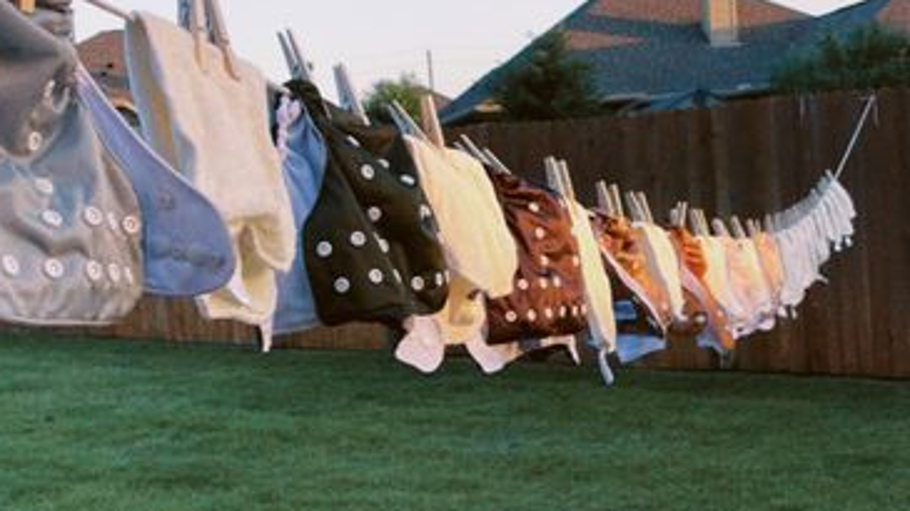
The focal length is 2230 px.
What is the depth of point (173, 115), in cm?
216.7
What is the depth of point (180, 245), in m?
2.118
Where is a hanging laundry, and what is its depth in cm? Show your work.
Pixel: (218, 155)
Opposite edges: (163, 18), (270, 335)
Span in pixels = sqrt((270 - 163)^2 + (335 - 18)^2) = 335 px
True span: about 33.0 cm
Distance = focal length * true span / span in pixels = 2230 * 33.0 / 335 = 219.7 cm
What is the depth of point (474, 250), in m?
2.604
